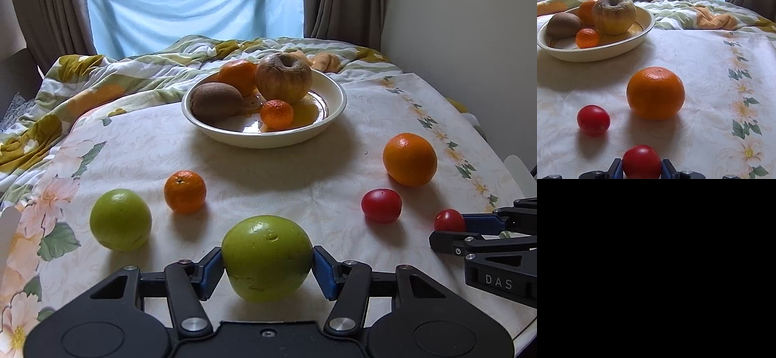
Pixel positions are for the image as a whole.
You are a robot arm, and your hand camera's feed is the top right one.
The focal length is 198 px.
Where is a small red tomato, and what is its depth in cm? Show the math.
Pixel: (642, 165)
Opposite edges: (625, 175), (659, 156)
Size in the image = √((659 − 625)² + (175 − 156)²) = 39 px
True size ≈ 2.7 cm
Distance = focal length × true size ÷ size in the image = 198 × 2.7 ÷ 39 = 13.7 cm
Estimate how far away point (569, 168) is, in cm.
16.5
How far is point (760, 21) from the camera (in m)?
0.803
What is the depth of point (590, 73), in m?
0.249
